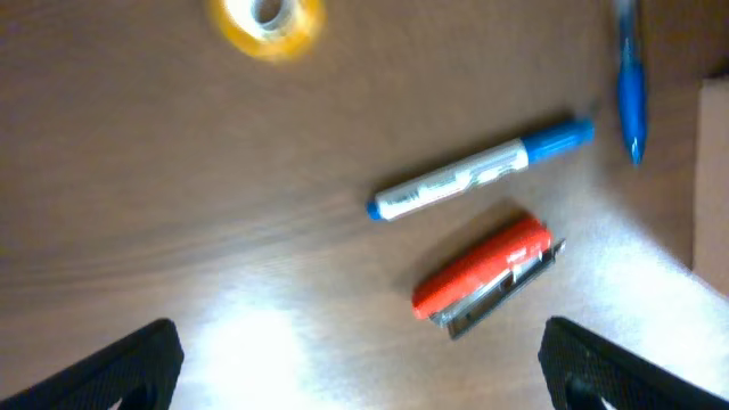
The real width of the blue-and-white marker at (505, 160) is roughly 1.8 cm.
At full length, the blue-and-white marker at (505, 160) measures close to 14.2 cm.
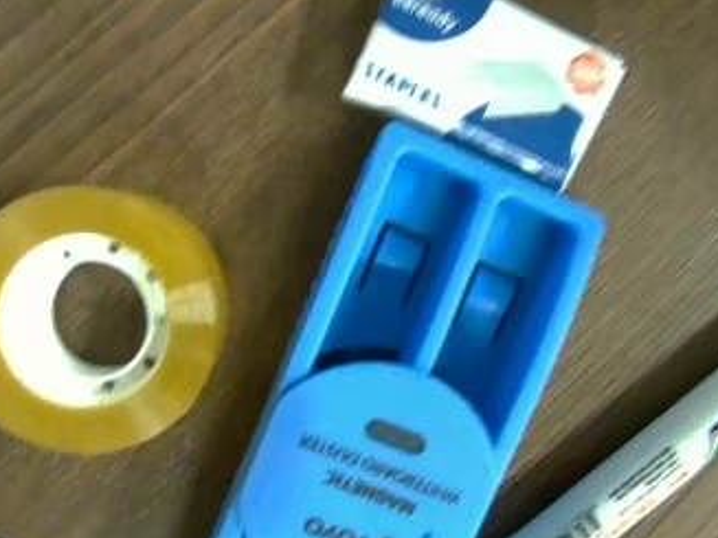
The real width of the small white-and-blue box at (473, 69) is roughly 3.0 cm.
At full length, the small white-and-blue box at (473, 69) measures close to 5.2 cm.
